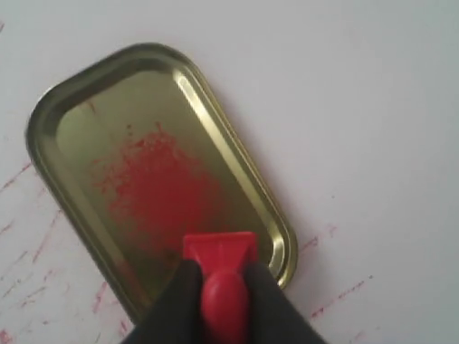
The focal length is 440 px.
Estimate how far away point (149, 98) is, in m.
0.213
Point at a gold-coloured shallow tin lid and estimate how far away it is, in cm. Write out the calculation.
Pixel: (135, 148)
Edges: (81, 238), (241, 144)
Apparent size = √((241 - 81)² + (238 - 144)²) = 186 px
Actual size ≈ 8.6 cm
Depth = focal length × actual size / apparent size = 440 × 8.6 / 186 = 20.3 cm
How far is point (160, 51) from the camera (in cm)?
21.2
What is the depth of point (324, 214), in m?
0.221
